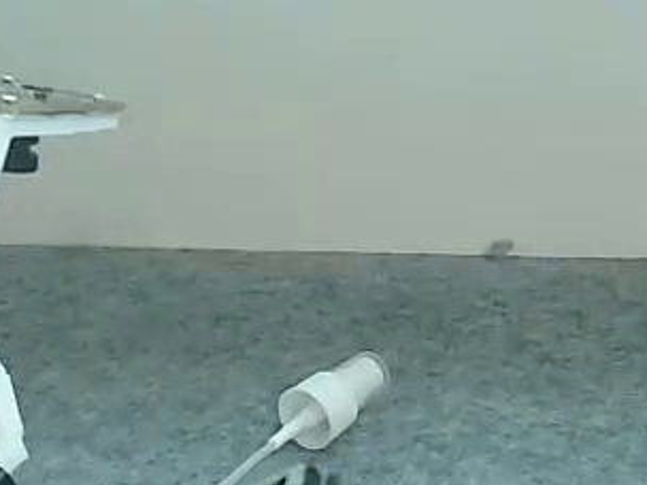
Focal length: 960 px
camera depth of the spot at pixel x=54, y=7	42.9cm
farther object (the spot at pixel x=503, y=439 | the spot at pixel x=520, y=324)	the spot at pixel x=520, y=324
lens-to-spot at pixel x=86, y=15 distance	42.8cm
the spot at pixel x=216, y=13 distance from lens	41.8cm
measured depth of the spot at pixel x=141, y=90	44.0cm
